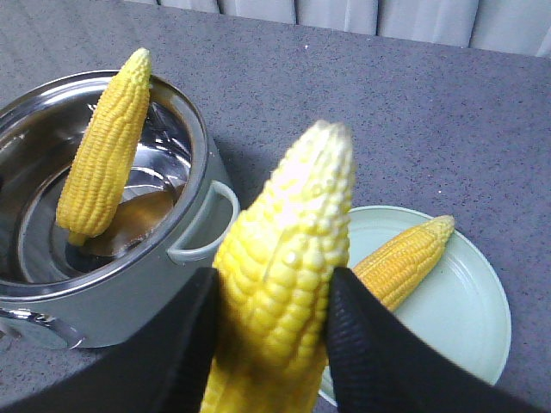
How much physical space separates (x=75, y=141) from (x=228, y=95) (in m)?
0.219

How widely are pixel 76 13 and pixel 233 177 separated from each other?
0.470 metres

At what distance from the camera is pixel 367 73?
589 millimetres

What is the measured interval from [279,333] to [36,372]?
1.279 ft

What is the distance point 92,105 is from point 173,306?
39.3cm

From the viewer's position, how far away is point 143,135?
18.37 inches

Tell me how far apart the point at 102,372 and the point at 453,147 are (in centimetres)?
50.0

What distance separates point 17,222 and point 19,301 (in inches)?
6.07

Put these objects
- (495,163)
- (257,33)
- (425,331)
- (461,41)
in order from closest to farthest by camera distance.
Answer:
(425,331) < (495,163) < (461,41) < (257,33)

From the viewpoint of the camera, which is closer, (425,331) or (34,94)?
(425,331)

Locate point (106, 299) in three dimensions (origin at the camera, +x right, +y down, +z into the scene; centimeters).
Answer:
(-12.7, 8.1, 32.3)

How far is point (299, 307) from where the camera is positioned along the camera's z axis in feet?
0.369

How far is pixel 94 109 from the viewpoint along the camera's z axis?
1.425ft

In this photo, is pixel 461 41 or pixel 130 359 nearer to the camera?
pixel 130 359

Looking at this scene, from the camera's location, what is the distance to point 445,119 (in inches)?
20.73

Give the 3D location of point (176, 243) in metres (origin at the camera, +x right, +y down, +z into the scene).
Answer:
(-0.076, 0.039, 0.330)

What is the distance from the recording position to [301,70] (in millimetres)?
608

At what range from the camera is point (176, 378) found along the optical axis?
0.071 metres

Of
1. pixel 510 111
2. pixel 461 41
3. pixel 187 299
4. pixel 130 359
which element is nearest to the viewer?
pixel 130 359

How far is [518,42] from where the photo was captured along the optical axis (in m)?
0.574

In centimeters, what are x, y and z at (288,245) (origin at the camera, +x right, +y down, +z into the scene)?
(0.4, 1.4, 11.4)

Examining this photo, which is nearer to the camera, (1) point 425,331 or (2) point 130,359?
(2) point 130,359

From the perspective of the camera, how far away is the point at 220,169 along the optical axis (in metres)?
0.387
